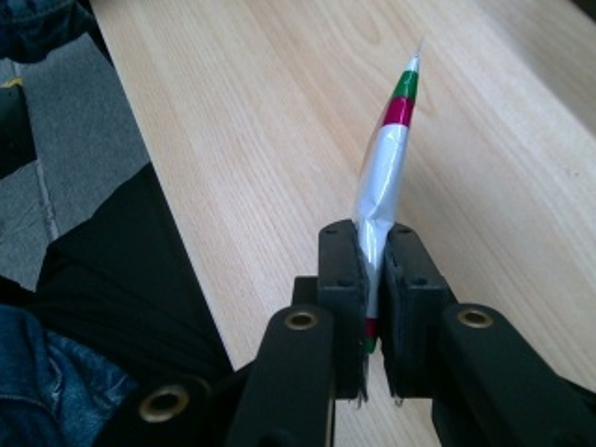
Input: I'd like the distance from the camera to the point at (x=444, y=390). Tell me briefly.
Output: The point at (x=444, y=390) sits about 6.8 centimeters away.
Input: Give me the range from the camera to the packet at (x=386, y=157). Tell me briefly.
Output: The depth is 9.7 centimeters.
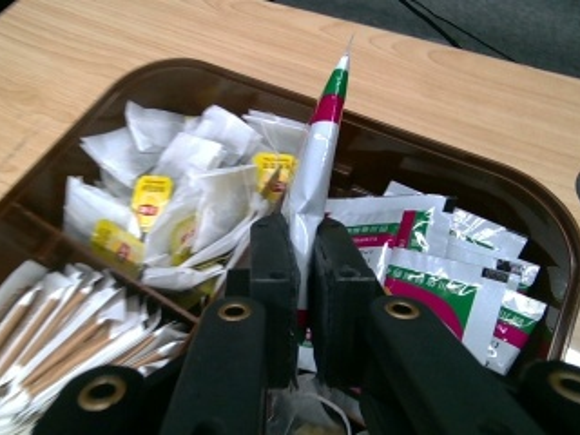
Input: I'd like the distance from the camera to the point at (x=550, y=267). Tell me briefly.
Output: The point at (x=550, y=267) sits about 18.0 centimeters away.
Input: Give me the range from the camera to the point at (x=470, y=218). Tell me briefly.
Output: The depth is 20.0 centimeters.
